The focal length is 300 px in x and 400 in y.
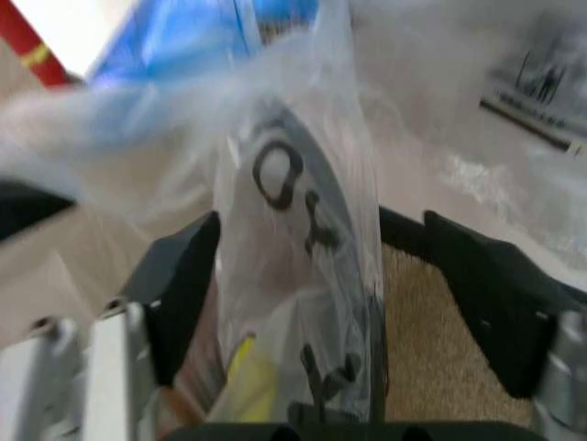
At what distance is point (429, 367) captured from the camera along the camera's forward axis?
0.31 m

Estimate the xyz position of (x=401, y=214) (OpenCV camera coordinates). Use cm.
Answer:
(11.9, -0.7, 32.0)

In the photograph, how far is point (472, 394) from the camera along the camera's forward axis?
0.29 meters

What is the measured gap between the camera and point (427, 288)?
13.44 inches

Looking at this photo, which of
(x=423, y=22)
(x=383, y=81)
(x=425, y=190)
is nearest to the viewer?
(x=423, y=22)

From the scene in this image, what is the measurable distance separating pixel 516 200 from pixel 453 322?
209 mm

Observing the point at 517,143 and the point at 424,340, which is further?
the point at 424,340

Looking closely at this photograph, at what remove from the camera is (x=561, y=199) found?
0.422ft

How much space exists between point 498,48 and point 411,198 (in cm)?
18.3

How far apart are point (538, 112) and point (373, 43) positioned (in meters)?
0.08

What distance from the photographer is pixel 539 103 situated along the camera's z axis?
0.399 ft

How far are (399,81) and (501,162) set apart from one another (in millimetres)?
60

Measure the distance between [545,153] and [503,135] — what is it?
17mm

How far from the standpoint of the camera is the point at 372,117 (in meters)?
0.19

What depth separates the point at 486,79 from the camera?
0.435 ft

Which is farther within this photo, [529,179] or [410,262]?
[410,262]

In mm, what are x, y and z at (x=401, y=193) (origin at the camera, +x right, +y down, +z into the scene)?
(113, -23, 304)

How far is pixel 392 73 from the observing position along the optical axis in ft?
0.54

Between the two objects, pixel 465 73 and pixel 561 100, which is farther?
pixel 465 73

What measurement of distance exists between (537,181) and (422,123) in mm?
59

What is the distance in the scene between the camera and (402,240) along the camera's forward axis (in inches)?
13.70

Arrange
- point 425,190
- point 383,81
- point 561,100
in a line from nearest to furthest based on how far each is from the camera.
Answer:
point 561,100 → point 383,81 → point 425,190

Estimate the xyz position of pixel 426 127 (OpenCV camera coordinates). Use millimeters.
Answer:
(77, -41, 168)
